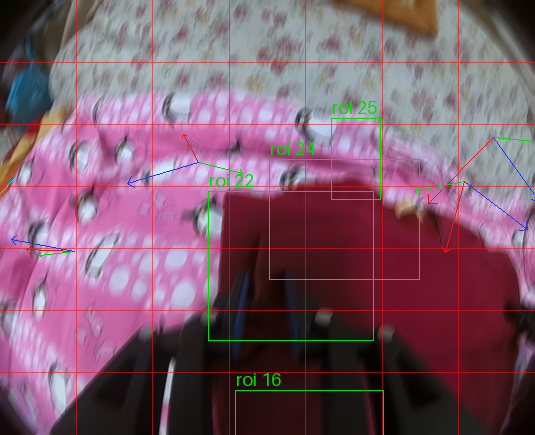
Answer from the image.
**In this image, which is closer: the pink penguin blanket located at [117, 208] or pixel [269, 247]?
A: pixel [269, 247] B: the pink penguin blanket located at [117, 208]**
A

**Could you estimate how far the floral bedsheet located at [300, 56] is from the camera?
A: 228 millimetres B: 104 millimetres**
A

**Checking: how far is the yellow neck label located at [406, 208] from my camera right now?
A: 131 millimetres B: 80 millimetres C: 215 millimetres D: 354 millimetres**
C

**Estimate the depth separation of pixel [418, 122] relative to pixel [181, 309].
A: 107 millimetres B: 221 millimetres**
A

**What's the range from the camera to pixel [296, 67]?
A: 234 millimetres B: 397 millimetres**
A

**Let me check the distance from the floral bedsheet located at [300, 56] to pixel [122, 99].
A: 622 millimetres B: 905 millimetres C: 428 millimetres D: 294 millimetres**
D

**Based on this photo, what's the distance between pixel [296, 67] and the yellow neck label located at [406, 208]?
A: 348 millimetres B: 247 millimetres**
B

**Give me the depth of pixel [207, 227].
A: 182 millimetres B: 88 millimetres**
A

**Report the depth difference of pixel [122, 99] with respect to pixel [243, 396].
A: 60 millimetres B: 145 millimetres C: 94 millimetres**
B

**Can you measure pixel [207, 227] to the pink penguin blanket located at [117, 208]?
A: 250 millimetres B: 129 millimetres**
B

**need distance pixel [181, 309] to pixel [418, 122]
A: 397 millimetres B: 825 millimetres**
A

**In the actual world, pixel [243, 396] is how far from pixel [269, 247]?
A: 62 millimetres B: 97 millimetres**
B

